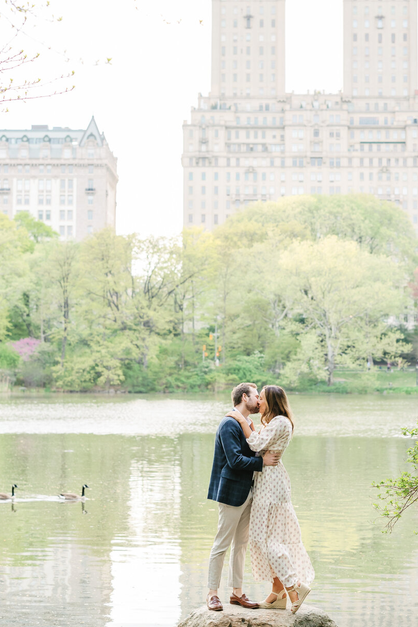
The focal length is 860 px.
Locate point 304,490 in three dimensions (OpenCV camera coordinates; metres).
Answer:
(2.01, 3.72, 18.38)

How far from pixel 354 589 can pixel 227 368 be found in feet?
155

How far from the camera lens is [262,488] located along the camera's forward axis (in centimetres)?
688

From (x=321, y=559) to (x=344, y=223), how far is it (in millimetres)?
60814

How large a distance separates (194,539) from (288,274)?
146 feet

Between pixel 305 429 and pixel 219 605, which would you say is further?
pixel 305 429

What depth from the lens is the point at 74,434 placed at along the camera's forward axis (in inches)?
1181

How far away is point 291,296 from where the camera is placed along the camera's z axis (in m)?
57.1

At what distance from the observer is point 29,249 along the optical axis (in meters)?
70.6

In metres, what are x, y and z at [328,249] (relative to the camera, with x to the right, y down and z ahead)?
(7.87, -4.24, 56.63)

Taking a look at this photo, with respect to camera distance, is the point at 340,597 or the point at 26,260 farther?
the point at 26,260

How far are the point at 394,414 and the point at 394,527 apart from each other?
83.3ft

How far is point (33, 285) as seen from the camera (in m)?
60.8

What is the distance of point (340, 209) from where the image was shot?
7280 cm

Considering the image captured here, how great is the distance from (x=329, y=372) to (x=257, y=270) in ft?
30.7

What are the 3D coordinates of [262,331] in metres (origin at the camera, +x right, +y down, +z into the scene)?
(3.75, 1.22, 60.59)

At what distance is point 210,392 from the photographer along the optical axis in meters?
56.5

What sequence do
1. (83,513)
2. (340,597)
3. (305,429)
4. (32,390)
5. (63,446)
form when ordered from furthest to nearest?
(32,390), (305,429), (63,446), (83,513), (340,597)

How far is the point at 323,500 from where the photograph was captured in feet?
56.3

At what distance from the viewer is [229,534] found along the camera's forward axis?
6965 millimetres

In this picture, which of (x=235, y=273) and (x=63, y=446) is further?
(x=235, y=273)

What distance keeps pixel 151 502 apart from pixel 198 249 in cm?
4377

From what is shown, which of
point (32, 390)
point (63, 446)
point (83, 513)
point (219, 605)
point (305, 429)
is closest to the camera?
point (219, 605)
